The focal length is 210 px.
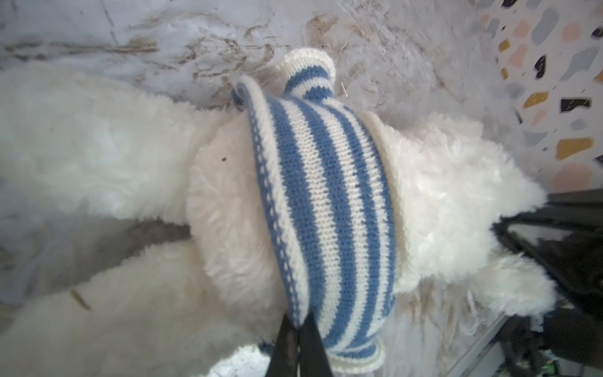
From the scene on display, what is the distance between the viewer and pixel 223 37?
186 millimetres

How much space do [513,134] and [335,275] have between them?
57.6 cm

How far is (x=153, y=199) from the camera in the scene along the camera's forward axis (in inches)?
4.00

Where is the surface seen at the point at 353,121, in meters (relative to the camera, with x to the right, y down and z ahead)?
(0.026, -0.034, 0.100)

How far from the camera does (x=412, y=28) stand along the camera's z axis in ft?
1.11

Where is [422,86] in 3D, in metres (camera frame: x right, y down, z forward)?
(0.186, -0.156, 0.316)

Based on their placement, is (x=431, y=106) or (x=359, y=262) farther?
(x=431, y=106)

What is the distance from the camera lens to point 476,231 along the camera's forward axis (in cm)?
12.7

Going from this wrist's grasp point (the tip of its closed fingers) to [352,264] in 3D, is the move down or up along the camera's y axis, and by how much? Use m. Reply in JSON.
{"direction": "up", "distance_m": 0.026}

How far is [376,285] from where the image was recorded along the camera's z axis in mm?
92

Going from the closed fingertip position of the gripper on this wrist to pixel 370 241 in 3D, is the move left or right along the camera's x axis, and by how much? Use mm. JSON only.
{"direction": "right", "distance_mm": 31}

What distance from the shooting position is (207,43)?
17.8 centimetres

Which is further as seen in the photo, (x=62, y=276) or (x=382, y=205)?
(x=62, y=276)

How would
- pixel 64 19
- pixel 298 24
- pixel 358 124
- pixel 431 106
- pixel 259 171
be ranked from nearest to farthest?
pixel 259 171, pixel 358 124, pixel 64 19, pixel 298 24, pixel 431 106

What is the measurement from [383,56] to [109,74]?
0.986ft

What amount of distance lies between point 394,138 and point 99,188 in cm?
13.8

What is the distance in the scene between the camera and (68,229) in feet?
0.39

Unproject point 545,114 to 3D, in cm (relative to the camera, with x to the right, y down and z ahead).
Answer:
(56.8, -18.0, 48.6)

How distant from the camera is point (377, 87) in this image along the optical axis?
0.879 feet

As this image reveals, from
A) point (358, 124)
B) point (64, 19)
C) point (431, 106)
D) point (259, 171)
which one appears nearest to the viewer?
point (259, 171)

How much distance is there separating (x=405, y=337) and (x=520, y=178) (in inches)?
6.50

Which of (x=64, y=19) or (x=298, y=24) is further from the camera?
(x=298, y=24)

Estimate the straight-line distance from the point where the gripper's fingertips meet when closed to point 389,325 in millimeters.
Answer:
155

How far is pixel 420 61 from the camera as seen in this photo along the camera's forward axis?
1.072ft

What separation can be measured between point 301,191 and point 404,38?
366 millimetres

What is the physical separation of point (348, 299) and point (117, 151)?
11.3 cm

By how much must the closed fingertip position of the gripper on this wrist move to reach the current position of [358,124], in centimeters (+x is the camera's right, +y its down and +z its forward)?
(3.0, -8.4, 0.7)
